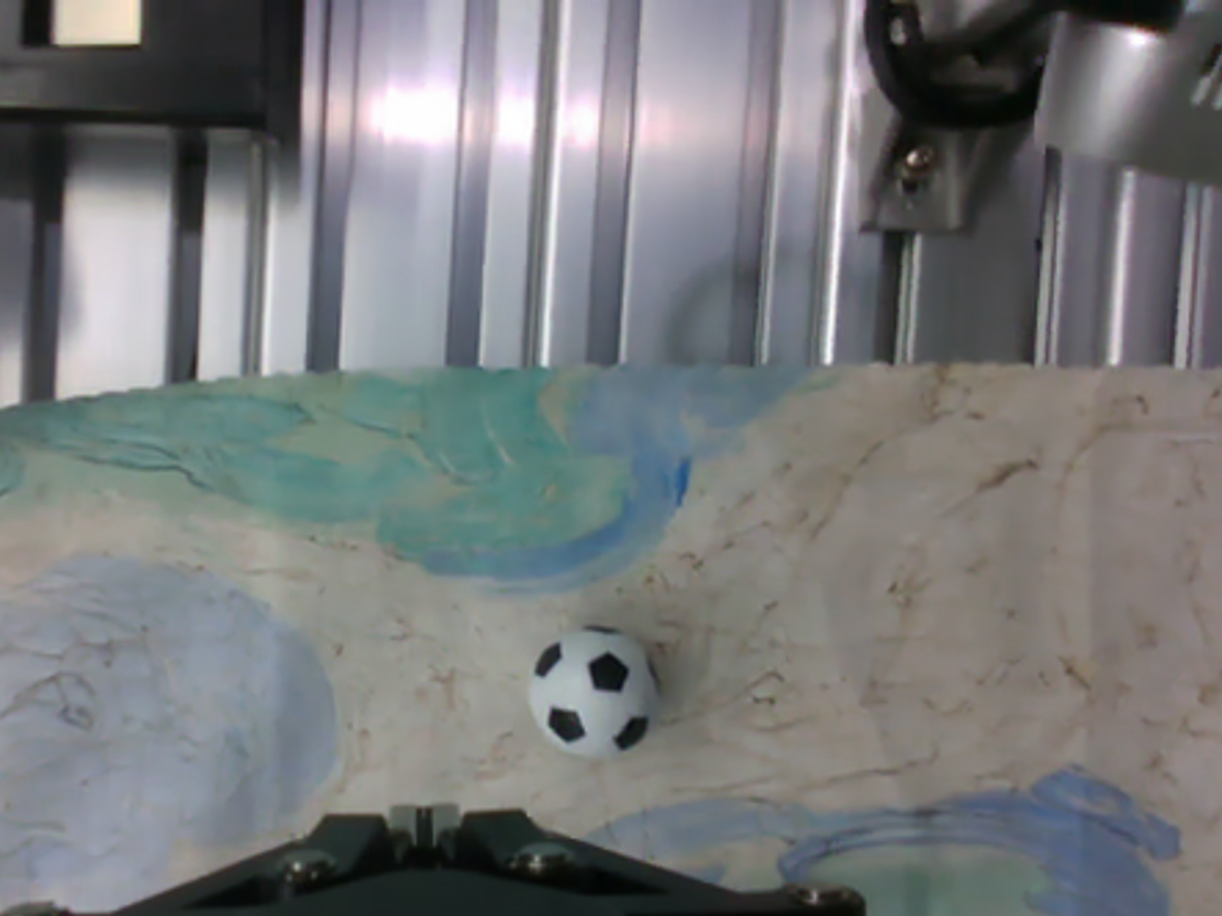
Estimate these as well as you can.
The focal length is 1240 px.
For my lab report, what is the width of the soccer ball in millimeters? Number only.
=> 33
What's the depth of the soccer ball in this frame in millimeters? Number only.
=> 317
